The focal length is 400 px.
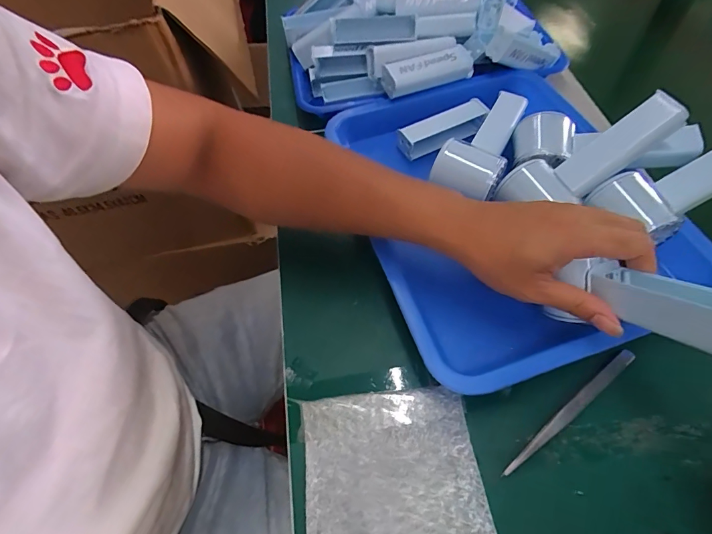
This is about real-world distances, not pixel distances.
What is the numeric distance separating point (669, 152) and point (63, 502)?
527 millimetres

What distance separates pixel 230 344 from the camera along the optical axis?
49.6cm

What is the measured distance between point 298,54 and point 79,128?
1.158 feet

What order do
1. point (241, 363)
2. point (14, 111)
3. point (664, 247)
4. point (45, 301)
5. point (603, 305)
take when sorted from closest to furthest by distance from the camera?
point (14, 111) → point (45, 301) → point (603, 305) → point (664, 247) → point (241, 363)

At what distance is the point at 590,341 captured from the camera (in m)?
0.294

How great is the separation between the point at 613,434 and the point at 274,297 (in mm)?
403

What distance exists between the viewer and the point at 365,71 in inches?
19.00

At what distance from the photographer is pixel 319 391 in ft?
1.056

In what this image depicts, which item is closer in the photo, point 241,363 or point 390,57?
point 390,57

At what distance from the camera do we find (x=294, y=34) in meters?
0.539

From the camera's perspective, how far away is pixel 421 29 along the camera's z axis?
0.475 meters

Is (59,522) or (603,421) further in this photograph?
(603,421)

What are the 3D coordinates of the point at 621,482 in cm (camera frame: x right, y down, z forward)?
(18.2, 14.8, 27.6)

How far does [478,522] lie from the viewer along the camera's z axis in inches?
10.40

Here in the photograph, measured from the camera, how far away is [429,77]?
1.478 ft

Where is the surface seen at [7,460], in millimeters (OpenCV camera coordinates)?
(-181, 100, 209)

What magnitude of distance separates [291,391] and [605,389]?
0.795 ft

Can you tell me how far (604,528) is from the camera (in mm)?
263

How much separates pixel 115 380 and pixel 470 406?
0.875 feet

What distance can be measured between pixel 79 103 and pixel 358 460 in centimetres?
29.2

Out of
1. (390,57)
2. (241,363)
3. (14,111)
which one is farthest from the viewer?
(241,363)

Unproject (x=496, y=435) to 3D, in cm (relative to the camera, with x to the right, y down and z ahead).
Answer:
(10.4, 12.4, 29.7)

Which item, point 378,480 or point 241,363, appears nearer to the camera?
point 378,480
